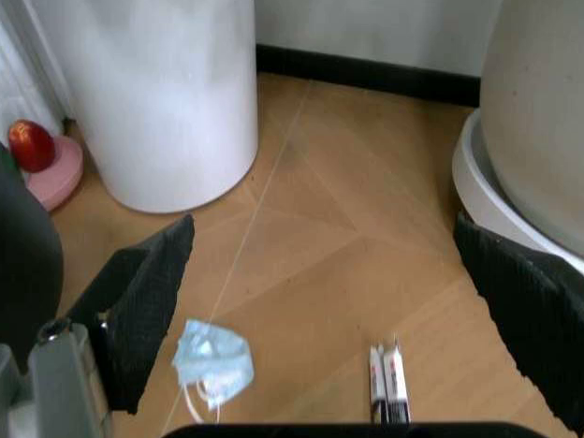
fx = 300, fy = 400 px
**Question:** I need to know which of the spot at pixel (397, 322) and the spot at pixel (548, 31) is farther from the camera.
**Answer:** spot at pixel (397, 322)

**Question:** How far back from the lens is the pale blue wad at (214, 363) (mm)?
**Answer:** 398

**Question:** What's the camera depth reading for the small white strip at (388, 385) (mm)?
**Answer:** 374

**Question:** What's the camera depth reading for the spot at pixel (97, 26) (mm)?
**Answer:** 399

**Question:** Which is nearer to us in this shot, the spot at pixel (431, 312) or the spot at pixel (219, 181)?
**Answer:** spot at pixel (431, 312)

